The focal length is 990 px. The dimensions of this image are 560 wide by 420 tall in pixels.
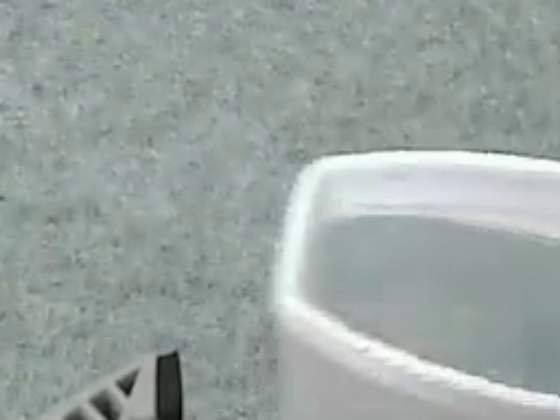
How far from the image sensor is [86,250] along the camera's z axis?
374mm

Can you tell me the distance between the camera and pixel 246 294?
0.379 m

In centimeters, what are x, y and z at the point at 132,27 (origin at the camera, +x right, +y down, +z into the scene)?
(-6.4, -7.9, 42.5)

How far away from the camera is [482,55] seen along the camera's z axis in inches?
17.94

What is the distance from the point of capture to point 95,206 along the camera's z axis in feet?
1.257

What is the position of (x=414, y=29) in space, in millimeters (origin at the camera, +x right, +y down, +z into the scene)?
(60, -81, 455)

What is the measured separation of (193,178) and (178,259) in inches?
1.43

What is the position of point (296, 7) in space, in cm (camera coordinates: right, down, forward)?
(0.7, -9.1, 44.8)

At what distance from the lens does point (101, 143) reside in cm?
39.6

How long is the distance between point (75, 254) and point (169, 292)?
0.126 ft

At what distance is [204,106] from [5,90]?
0.268 ft

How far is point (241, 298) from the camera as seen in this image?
37.8cm

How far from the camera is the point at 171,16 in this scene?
43.2cm

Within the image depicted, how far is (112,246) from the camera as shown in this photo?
0.377 meters

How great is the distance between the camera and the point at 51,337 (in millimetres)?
356
